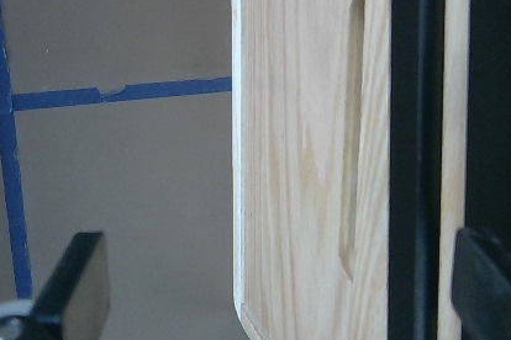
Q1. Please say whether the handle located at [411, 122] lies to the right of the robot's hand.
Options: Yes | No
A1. Yes

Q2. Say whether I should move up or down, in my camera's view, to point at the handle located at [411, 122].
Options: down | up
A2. up

